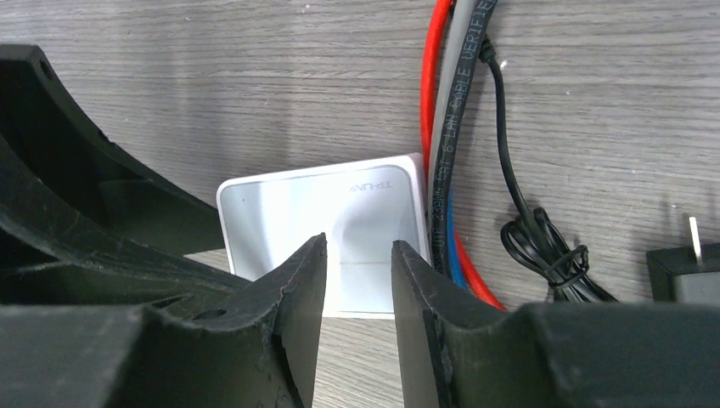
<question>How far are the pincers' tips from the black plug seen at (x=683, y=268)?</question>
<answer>approx. 11.3cm</answer>
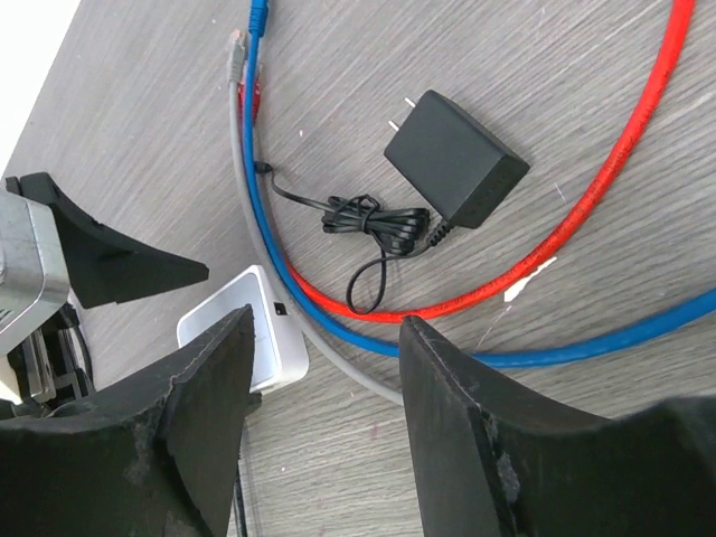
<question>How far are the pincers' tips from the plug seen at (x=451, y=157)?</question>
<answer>approx. 9.2cm</answer>
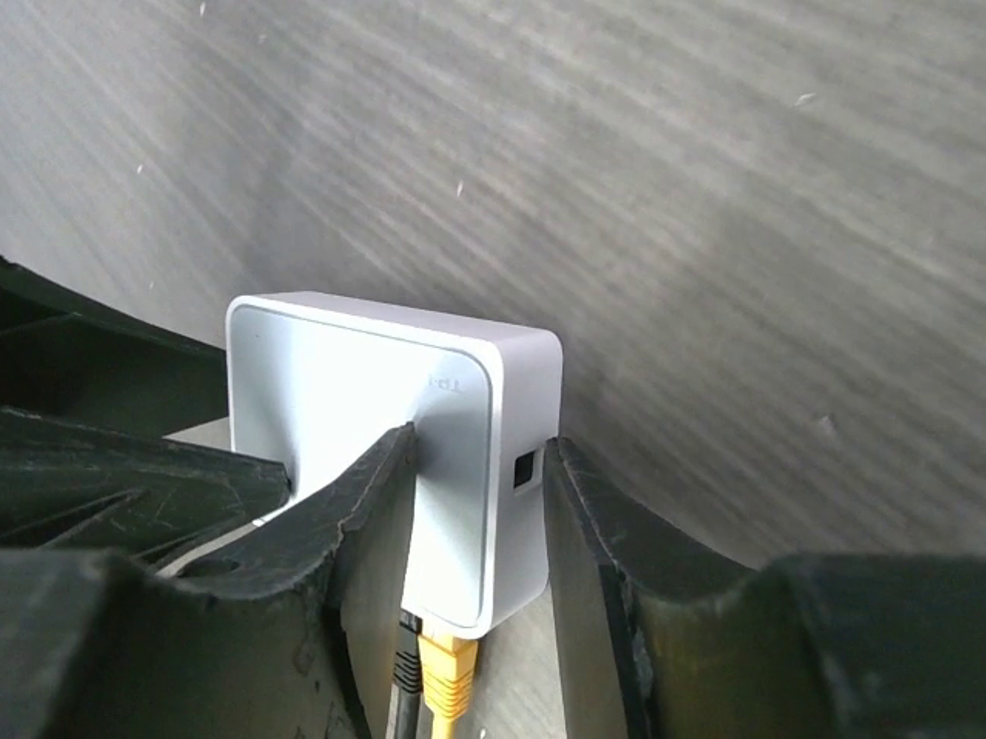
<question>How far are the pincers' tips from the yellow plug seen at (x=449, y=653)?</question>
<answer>approx. 6.0cm</answer>
